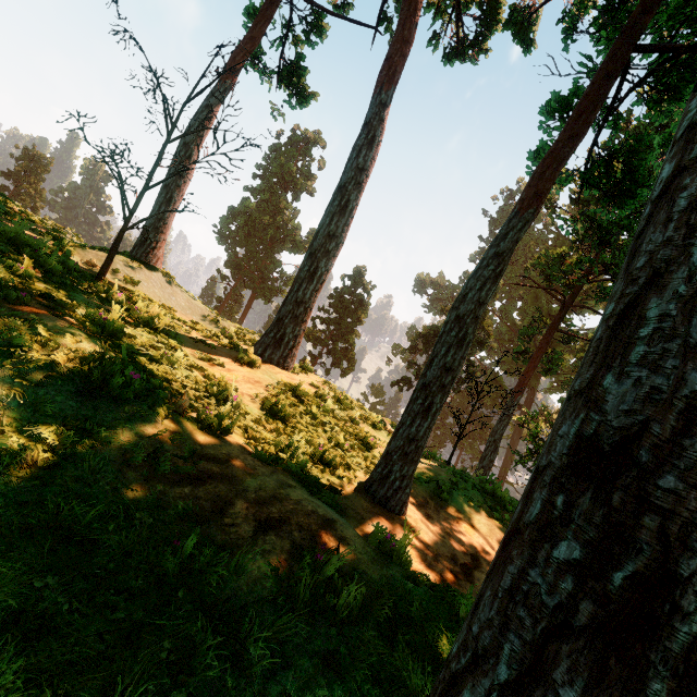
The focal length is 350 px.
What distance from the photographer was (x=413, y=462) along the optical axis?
630 cm

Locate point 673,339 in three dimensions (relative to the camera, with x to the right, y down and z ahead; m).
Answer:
(0.98, -0.03, 1.05)

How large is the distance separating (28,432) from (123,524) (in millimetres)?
1146

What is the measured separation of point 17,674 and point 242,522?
156cm

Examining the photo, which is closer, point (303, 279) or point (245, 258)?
point (303, 279)

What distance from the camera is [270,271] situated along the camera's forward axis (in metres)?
53.2

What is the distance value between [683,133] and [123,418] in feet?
15.0

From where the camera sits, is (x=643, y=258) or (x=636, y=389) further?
(x=643, y=258)

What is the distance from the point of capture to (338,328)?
40.0 metres

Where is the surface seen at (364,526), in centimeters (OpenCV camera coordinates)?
(23, 265, 518)

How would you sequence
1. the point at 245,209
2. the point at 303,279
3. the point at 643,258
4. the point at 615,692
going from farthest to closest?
the point at 245,209 > the point at 303,279 > the point at 643,258 > the point at 615,692

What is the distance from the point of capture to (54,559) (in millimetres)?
2221

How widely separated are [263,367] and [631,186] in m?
10.9

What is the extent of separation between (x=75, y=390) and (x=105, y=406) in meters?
0.33

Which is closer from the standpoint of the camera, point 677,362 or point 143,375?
point 677,362

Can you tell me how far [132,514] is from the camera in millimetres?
2732

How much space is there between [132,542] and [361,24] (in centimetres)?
1983

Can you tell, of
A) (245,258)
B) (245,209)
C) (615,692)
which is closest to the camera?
(615,692)

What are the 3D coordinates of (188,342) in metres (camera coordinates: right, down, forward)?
(-4.26, -0.16, 9.30)

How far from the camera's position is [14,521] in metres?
2.31

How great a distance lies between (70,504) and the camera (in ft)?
8.43

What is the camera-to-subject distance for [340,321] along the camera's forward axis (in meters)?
40.4

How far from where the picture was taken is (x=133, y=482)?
119 inches
